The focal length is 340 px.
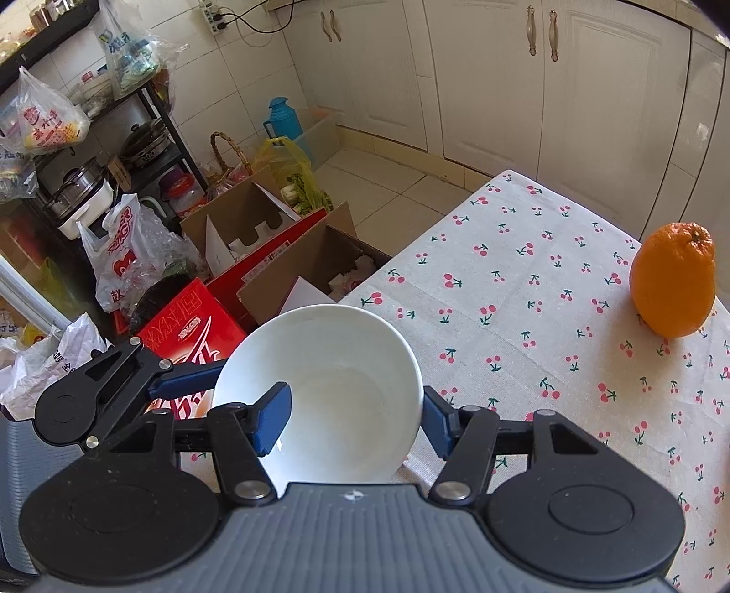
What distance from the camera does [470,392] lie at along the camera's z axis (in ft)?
0.71

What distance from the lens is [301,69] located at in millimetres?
1336

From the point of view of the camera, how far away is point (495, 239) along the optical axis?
11.19 inches

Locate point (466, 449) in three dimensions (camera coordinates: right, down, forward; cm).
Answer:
(2.6, 3.2, 7.1)

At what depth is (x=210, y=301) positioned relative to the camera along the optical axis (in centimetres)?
52.8

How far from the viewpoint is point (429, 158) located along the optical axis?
3.960 ft

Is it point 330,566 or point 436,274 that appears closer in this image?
point 330,566

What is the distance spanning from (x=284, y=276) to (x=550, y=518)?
0.66m

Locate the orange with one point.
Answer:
(673, 281)

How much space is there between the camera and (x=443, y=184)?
4.034 ft

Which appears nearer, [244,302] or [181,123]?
[244,302]

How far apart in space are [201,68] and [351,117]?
0.74 m

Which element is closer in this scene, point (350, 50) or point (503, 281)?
point (503, 281)

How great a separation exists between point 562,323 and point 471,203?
155 millimetres

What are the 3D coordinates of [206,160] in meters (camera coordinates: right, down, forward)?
(-0.686, -0.712, 1.367)

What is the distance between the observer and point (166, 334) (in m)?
0.52

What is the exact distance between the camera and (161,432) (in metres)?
0.07

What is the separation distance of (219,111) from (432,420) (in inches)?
64.77
